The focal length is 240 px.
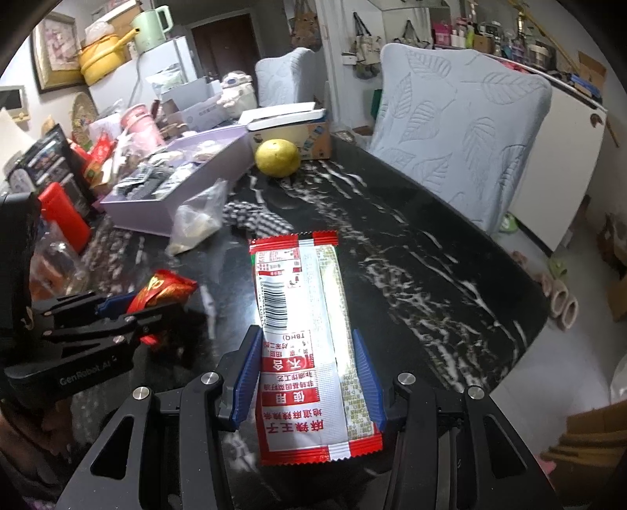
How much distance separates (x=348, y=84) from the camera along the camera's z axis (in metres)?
1.612

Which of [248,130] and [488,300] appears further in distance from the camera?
[248,130]

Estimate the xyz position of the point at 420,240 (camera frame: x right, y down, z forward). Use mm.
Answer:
(101, -25, 202)

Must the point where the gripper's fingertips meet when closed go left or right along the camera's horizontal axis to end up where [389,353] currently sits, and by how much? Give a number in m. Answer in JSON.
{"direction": "right", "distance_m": 0.051}

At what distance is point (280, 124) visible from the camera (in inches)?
11.64

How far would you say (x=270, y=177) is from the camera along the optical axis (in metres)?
0.318

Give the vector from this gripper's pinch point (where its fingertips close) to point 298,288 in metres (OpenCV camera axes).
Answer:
(-0.007, -0.025, 0.004)

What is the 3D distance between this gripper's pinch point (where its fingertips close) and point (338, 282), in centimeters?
3.3

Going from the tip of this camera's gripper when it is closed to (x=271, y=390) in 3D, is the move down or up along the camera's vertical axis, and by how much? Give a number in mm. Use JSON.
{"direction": "down", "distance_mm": 21}

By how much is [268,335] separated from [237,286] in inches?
3.66

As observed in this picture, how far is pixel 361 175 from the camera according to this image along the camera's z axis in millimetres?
287

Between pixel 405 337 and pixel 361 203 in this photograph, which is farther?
pixel 361 203

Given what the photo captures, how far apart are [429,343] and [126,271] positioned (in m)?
0.331

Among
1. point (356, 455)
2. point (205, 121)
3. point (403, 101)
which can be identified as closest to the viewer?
point (356, 455)

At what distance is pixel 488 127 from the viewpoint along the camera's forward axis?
0.993ft

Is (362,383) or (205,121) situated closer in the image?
(362,383)

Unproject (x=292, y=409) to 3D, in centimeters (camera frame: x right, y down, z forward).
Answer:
(-0.8, 6.5, 9.7)

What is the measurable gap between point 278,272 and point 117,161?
1.845 feet

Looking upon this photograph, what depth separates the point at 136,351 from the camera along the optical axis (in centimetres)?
16.8

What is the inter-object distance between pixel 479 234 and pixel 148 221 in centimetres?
39.0

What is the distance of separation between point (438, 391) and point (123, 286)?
0.311 metres

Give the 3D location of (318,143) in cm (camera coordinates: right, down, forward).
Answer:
(1.4, -17.6, 31.1)

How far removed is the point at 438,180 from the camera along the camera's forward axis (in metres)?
0.435

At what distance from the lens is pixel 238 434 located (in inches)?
4.77

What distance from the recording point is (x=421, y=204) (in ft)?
0.772

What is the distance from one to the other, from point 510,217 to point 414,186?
1384mm

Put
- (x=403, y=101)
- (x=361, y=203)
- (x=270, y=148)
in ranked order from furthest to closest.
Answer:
(x=403, y=101) > (x=270, y=148) > (x=361, y=203)
